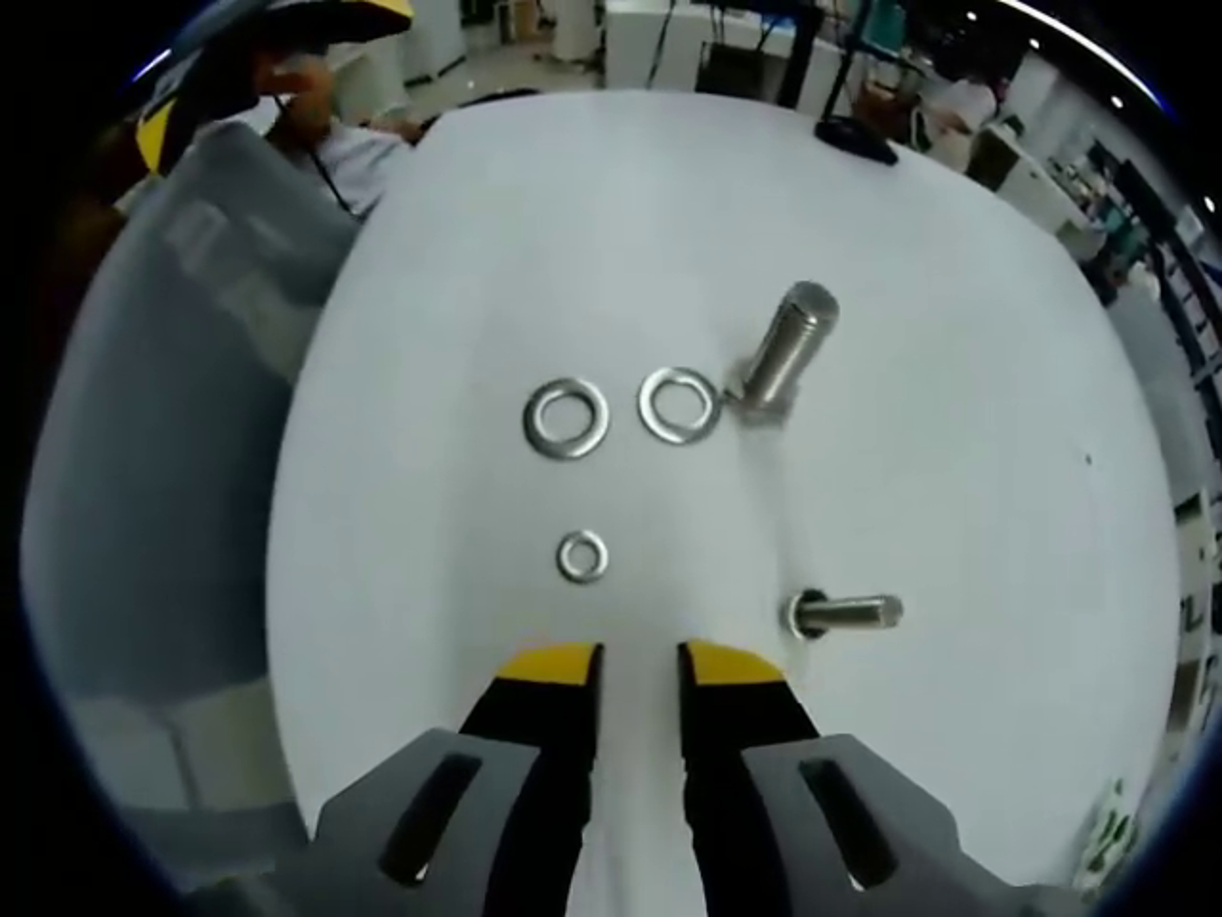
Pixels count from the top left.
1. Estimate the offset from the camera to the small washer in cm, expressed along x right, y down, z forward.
(-1.5, 3.3, 14.5)
